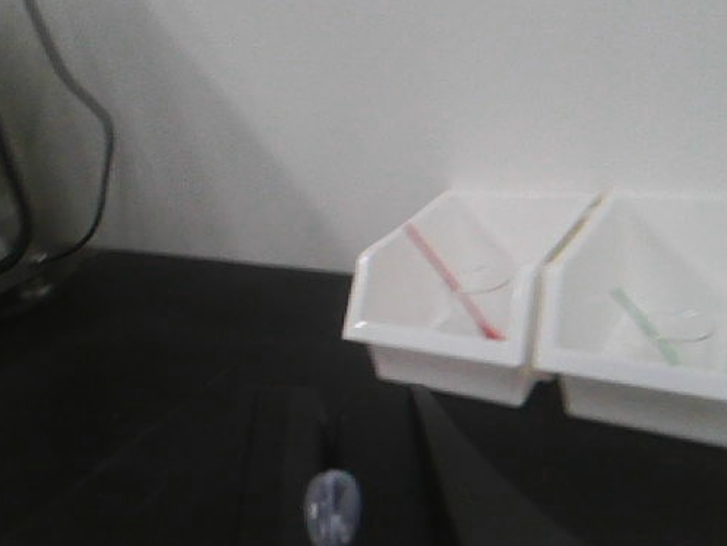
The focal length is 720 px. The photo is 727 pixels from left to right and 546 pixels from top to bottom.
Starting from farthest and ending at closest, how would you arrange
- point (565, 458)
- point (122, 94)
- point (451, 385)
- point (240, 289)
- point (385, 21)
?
point (122, 94) → point (240, 289) → point (385, 21) → point (451, 385) → point (565, 458)

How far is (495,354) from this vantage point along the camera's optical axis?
0.537 meters

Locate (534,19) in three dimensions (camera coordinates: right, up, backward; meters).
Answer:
(0.153, 0.227, -0.648)

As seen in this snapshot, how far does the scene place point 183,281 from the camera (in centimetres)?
94.9

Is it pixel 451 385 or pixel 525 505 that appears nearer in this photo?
pixel 525 505

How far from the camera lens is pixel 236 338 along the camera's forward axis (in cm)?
76.2

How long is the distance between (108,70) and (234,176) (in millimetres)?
231

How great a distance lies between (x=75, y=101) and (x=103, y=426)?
0.560m

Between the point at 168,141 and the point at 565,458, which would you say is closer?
the point at 565,458

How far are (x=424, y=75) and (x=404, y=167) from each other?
10.5cm

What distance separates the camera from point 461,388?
23.35 inches

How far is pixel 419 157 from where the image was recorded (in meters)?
0.770

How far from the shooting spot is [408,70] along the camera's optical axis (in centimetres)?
73.2

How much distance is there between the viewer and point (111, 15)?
0.908 meters

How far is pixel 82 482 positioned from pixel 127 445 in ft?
0.162

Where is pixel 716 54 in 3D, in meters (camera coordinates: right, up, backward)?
(0.282, 0.176, -0.590)

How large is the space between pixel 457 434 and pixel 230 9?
2.626 feet

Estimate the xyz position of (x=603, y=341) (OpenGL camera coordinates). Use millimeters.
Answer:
(184, -53, -569)

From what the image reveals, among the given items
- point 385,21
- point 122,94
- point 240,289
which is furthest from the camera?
point 122,94

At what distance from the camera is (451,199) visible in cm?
74.0

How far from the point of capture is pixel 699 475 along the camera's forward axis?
481 mm

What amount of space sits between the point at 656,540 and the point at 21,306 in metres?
0.796
